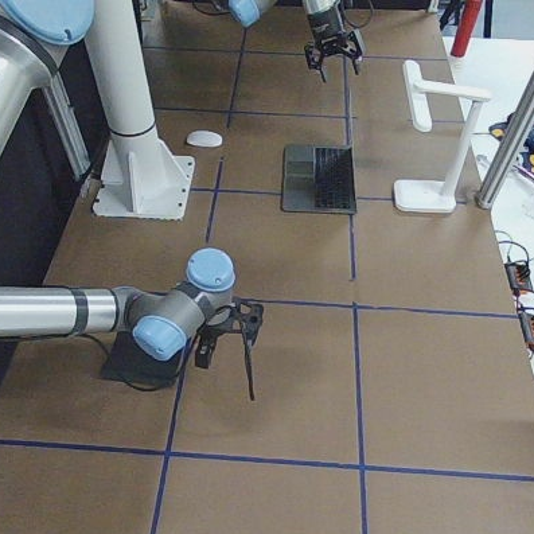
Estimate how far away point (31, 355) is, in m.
1.154
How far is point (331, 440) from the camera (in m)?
1.039
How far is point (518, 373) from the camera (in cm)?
112.9
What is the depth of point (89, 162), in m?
1.416
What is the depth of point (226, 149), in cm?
159.0
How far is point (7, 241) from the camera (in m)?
1.275
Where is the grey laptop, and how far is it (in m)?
(314, 179), 1.496 m
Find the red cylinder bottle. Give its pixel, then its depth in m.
(467, 22), 2.000 m
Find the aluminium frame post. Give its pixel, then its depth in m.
(503, 164), 1.315 m
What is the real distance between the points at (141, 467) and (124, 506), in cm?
8.0
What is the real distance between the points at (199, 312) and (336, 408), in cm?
43.7
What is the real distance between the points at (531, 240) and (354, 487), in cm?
100.3
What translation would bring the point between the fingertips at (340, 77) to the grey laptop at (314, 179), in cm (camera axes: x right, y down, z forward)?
-5.1, 21.7, 18.9
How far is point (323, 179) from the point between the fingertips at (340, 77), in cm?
29.0
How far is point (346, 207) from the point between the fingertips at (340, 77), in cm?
34.4
